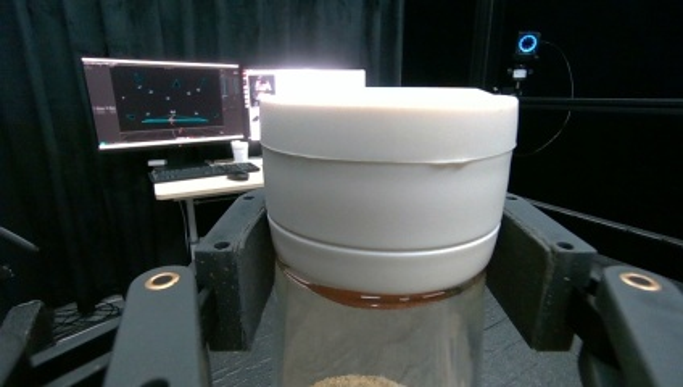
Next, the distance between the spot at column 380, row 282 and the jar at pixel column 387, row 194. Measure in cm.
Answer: 1.7 centimetres
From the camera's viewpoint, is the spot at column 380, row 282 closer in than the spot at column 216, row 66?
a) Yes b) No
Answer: a) Yes
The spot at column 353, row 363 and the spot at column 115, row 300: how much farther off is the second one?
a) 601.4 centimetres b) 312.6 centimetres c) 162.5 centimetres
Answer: c) 162.5 centimetres
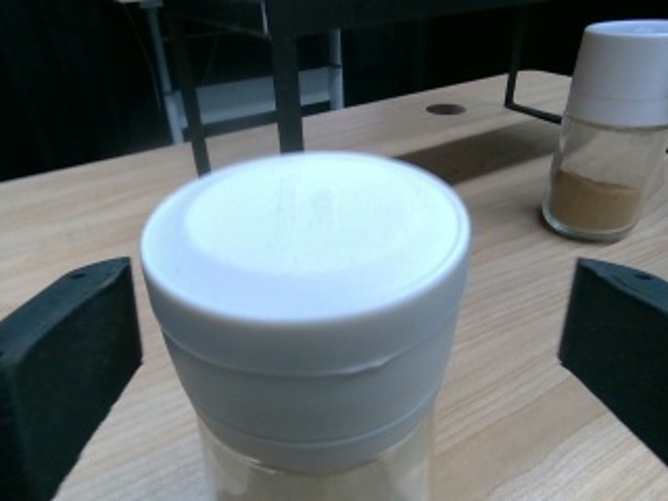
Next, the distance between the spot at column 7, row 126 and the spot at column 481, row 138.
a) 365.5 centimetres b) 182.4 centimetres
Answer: b) 182.4 centimetres
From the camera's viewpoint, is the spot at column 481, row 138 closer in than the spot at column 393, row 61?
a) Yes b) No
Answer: a) Yes
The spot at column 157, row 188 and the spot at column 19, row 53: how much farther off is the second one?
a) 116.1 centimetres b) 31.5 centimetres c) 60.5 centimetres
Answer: a) 116.1 centimetres
